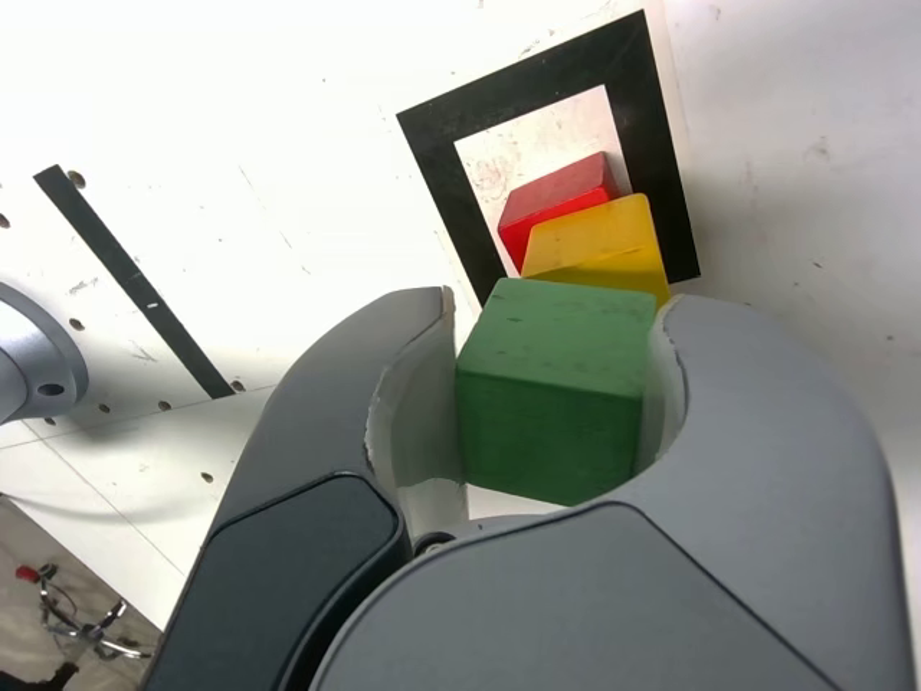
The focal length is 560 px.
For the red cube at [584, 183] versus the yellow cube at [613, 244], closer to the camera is the yellow cube.
